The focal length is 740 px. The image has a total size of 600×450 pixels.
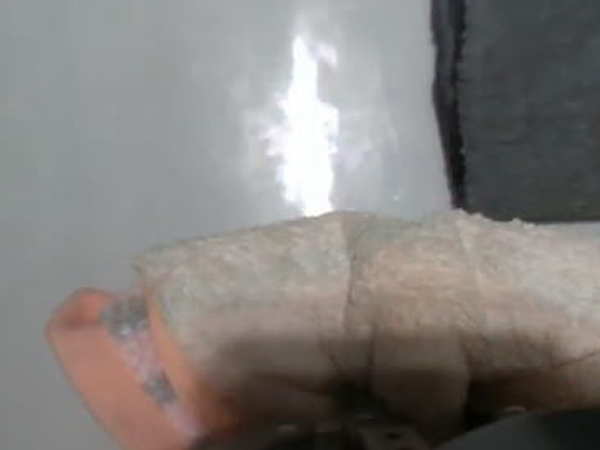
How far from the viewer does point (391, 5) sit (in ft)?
1.074

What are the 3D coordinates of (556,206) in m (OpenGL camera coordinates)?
(0.099, 0.007, -0.291)

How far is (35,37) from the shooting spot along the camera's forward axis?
1.061 feet

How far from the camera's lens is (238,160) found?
1.061 feet

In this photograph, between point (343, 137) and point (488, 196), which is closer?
point (488, 196)

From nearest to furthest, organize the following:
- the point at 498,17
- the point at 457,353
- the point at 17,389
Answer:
the point at 457,353, the point at 498,17, the point at 17,389

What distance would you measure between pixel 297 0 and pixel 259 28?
2.1cm

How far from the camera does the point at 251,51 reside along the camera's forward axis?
32.5 centimetres

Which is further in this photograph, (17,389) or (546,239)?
(17,389)

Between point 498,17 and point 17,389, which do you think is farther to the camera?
point 17,389

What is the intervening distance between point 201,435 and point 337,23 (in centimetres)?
21.8

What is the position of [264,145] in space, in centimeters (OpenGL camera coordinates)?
(-1.5, 3.4, -32.4)

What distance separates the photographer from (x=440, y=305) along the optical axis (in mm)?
153

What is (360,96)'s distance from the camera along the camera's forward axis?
325mm

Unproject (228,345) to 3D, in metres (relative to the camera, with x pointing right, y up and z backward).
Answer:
(-0.015, -0.025, -0.156)

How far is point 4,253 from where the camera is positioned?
0.320m

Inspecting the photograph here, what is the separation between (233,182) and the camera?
1.059 ft

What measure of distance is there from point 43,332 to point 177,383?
182 millimetres

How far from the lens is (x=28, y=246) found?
0.320 m

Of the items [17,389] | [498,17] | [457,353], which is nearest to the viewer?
[457,353]

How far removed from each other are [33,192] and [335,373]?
8.20 inches

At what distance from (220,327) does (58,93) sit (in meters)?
0.204
